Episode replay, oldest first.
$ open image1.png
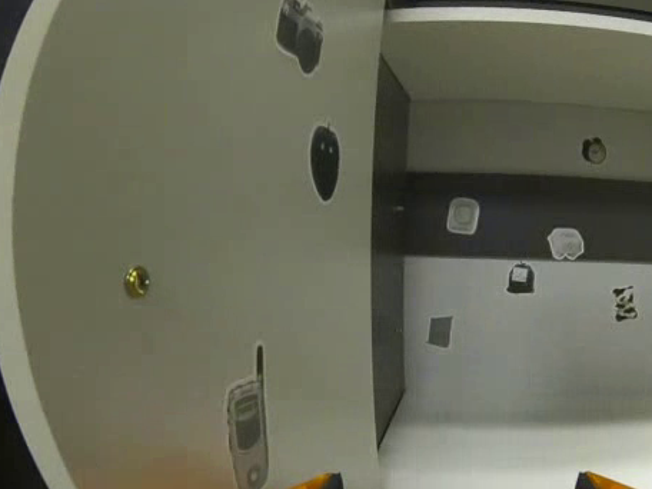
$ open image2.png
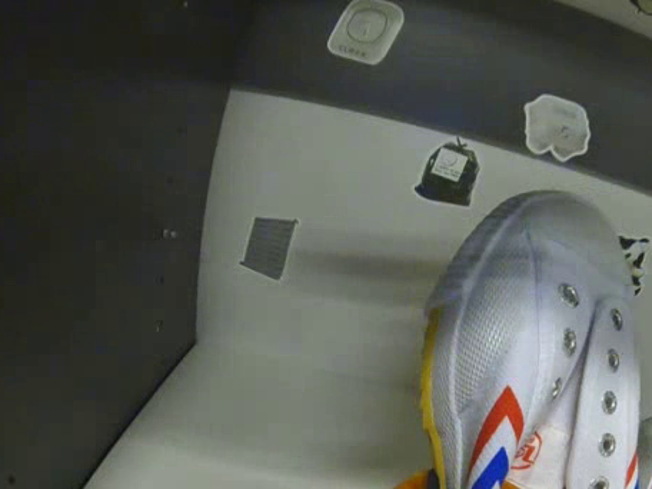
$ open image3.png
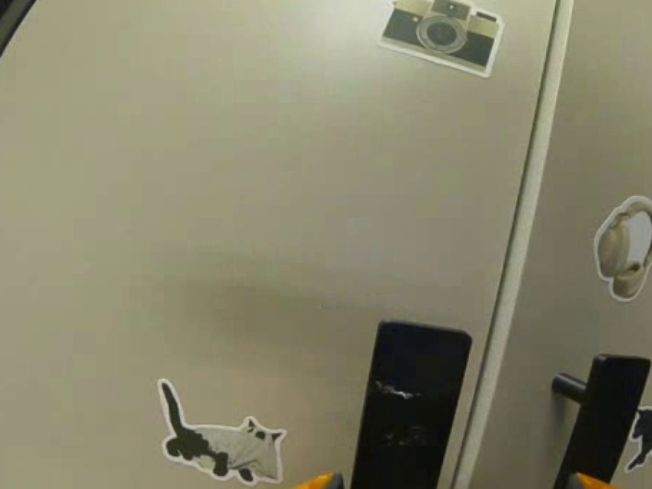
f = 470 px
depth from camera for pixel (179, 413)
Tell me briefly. Depth: 15.1cm.
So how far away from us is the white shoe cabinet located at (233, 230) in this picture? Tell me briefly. The camera is 15.4cm from the white shoe cabinet located at (233, 230).
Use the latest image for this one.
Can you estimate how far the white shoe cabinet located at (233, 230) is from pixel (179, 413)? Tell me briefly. 7.6cm
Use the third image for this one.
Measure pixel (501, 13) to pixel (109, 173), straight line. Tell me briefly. Roughly 16.9cm in a straight line.
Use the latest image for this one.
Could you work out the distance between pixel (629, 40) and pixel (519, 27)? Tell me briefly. ~6.7cm
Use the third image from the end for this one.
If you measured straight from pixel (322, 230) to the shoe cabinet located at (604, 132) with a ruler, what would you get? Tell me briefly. About 42.7cm, straight-line.
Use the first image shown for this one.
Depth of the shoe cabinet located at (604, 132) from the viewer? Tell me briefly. Roughly 45.4cm.
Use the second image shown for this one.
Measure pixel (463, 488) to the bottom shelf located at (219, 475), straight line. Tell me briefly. 14.9cm or so.
